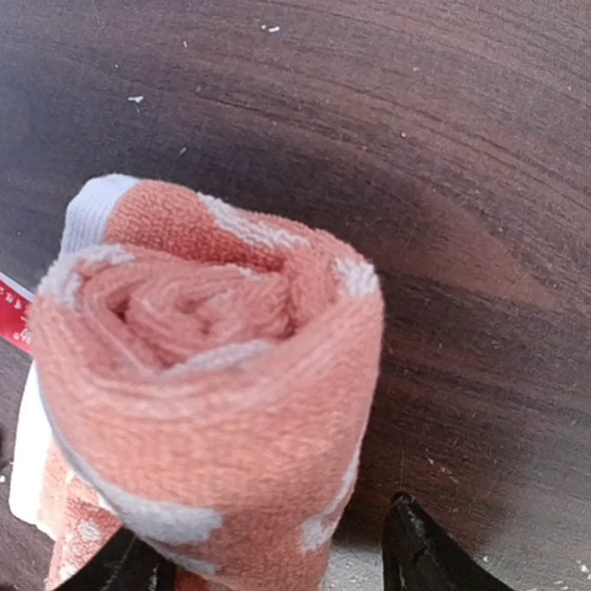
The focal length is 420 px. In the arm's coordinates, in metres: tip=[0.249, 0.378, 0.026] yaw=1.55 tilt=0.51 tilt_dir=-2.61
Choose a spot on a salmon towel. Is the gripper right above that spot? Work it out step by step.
Salmon towel: at (208, 331)
Going straight down, the gripper lands at: (277, 516)
Gap right in the picture ≈ 0.002 m
Gap up in the picture ≈ 0.048 m
Picture right, in the arm's axes = (cos(yaw), sin(yaw)) = (cos(1.55), sin(1.55)) = (0.021, 1.000)
Picture up, in the arm's axes = (-sin(yaw), cos(yaw)) = (-1.000, 0.021)
Move = gap right × picture right + gap up × picture up = 0.002 × (0.021, 1.000) + 0.048 × (-1.000, 0.021) = (-0.048, 0.003) m
New position = tip + move = (0.249, 0.378) + (-0.048, 0.003) = (0.201, 0.381) m
Length of the move = √((-0.048)² + 0.003²) = 0.048 m
Lined up (within 0.02 m)? 0.048 ≥ 0.02, so no
